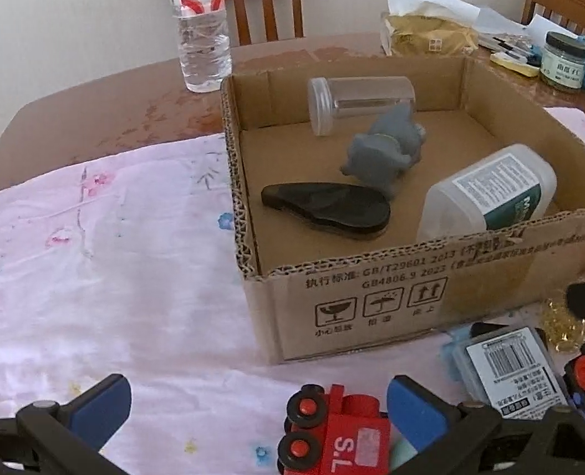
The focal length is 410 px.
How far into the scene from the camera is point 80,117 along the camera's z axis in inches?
19.07

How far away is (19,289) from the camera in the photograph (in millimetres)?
265

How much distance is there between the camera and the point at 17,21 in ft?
3.034

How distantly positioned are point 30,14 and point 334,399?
4.371 ft

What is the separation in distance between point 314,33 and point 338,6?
0.124m

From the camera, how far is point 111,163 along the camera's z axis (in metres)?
0.372

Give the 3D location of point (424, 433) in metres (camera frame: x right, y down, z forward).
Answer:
(0.039, 0.056, 0.106)

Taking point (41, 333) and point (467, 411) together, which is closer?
point (467, 411)

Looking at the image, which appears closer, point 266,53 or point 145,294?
point 145,294

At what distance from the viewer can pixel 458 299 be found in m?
0.208

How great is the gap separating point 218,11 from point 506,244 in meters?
0.406

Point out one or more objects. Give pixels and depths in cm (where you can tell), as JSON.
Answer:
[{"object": "black oval case", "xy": [328, 209], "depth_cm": 26.6}, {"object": "water bottle", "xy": [201, 9]}, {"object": "white bottle", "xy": [489, 195], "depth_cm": 20.2}, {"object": "grey toy animal", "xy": [383, 151], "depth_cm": 26.5}, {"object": "red toy train car", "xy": [339, 444], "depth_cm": 16.1}, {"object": "pink floral cloth", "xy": [59, 297], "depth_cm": 25.6}]

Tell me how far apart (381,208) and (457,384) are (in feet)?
0.395

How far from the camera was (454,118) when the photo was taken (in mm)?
390

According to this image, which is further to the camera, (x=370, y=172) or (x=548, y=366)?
(x=370, y=172)

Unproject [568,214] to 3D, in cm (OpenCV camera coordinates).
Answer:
(14.5, -1.6, 18.3)

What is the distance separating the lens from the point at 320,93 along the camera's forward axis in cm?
32.9

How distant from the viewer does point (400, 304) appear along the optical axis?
0.653ft
